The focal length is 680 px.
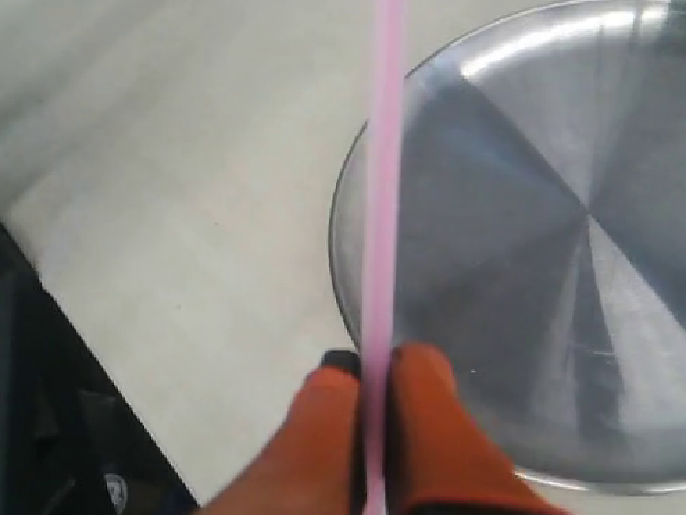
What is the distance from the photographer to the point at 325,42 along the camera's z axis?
0.443 metres

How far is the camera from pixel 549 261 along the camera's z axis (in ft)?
1.066

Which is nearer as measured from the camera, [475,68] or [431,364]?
[431,364]

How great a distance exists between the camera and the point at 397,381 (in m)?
0.102

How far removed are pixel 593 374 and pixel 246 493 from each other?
252 millimetres

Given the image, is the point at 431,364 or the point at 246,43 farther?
the point at 246,43

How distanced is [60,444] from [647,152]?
390 mm

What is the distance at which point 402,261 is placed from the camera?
0.349 meters

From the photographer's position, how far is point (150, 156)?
44.6 centimetres

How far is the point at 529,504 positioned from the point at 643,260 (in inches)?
10.52

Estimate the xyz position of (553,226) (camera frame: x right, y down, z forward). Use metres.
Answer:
(0.103, -0.015, 0.332)

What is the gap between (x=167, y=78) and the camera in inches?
18.76

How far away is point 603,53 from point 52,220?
34.8 cm

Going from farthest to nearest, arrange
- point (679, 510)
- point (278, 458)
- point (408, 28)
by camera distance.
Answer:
point (408, 28) → point (679, 510) → point (278, 458)

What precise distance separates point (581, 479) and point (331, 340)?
132 millimetres

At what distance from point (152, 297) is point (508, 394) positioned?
0.206 metres

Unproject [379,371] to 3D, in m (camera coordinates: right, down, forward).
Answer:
(0.006, 0.017, 0.105)

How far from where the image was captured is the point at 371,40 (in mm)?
431

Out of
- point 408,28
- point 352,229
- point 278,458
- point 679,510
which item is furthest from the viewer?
point 408,28

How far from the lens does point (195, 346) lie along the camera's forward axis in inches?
14.60

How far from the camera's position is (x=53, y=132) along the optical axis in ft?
1.601

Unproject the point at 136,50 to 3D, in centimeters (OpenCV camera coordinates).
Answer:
(-14.9, -15.1, 50.1)

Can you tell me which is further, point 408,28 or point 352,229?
point 408,28
